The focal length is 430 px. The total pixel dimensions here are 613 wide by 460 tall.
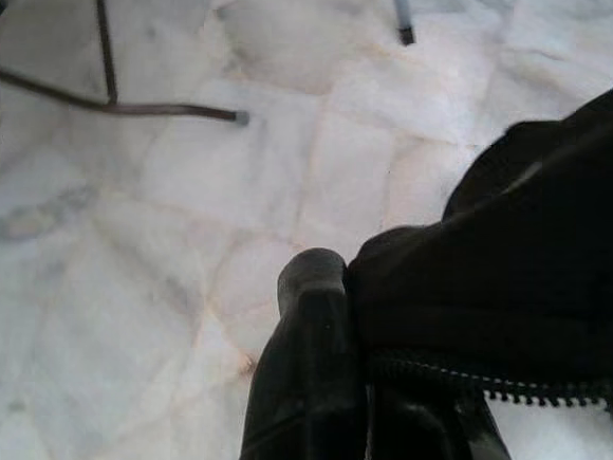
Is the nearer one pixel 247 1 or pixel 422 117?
pixel 422 117

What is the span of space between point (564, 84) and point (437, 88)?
210 millimetres

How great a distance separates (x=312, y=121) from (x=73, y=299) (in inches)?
21.74

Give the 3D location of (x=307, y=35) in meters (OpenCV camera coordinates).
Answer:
(0.001, -0.379, 0.829)

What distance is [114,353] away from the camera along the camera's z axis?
29.27 inches

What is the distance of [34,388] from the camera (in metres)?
0.77

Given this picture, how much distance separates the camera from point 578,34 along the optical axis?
0.74 meters

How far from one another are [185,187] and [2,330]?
443 millimetres

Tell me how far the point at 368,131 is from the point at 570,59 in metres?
0.37

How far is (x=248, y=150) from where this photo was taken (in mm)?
789

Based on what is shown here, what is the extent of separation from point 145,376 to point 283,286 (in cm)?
72.9

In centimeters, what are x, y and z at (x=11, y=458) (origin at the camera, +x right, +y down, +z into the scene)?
(-51.1, 39.5, 73.7)

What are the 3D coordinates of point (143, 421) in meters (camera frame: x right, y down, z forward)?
(-0.268, 0.314, 0.697)

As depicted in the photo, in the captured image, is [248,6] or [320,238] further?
[248,6]

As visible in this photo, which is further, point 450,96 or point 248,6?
point 248,6

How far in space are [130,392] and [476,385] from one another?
2.518 feet

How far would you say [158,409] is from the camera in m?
0.70

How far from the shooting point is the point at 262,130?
0.79 metres

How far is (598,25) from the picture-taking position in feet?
2.42

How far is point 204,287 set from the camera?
738 millimetres

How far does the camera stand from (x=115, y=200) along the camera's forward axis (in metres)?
0.82
